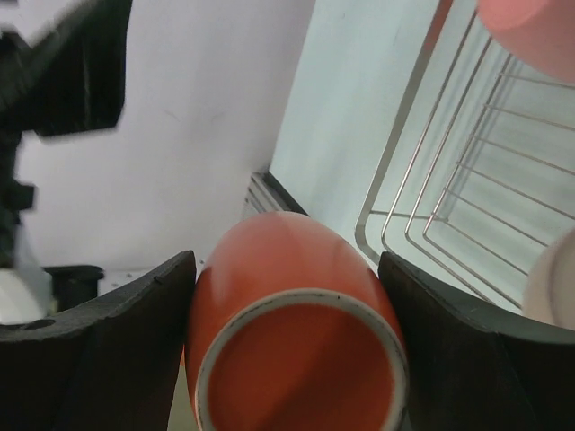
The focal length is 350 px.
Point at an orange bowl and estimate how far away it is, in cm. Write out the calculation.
Pixel: (294, 346)
Opposite edges: (190, 321), (396, 321)
Apparent size = 396 - 190 = 206 px
Actual size: about 6.0 cm
Distance from the camera = focal length * actual size / apparent size = 350 * 6.0 / 206 = 10.2 cm
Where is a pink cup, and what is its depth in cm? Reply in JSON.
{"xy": [534, 29], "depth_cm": 21.2}
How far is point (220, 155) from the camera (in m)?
0.796
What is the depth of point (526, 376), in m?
0.054
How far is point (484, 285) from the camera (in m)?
0.357
